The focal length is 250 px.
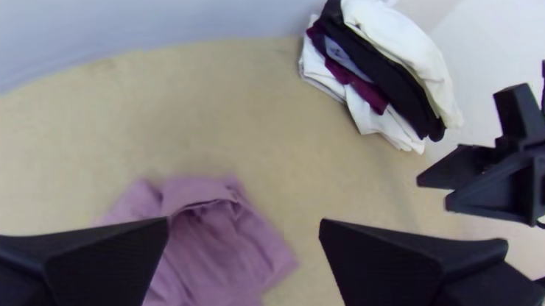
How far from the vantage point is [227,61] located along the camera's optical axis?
1.209 ft

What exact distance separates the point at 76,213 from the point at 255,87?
0.951ft

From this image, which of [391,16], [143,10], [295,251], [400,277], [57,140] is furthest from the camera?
[391,16]

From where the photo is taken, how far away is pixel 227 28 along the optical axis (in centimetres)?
48.5

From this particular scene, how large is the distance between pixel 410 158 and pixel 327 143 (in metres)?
0.259

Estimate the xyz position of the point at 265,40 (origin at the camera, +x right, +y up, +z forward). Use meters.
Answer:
(-0.009, 0.208, 0.439)

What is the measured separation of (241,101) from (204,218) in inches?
6.98

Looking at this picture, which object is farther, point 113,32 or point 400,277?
point 113,32

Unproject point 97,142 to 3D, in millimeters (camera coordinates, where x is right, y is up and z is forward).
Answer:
(-187, 13, 226)

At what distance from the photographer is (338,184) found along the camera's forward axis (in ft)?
1.196

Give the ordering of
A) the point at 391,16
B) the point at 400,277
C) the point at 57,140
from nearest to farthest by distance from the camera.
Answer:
the point at 400,277
the point at 57,140
the point at 391,16

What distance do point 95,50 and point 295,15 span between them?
461mm

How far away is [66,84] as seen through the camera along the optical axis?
0.229 m

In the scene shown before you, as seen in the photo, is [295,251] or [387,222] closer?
[295,251]

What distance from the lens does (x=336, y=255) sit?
9.3 cm

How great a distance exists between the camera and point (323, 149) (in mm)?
381

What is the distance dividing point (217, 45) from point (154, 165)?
0.230 metres

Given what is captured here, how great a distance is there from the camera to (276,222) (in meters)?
0.290

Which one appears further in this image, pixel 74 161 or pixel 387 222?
pixel 387 222

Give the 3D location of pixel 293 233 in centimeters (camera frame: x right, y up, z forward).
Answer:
(2.7, -9.6, 29.5)

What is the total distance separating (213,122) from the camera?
12.14 inches

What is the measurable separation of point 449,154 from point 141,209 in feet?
1.046

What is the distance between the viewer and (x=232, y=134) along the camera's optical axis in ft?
1.029
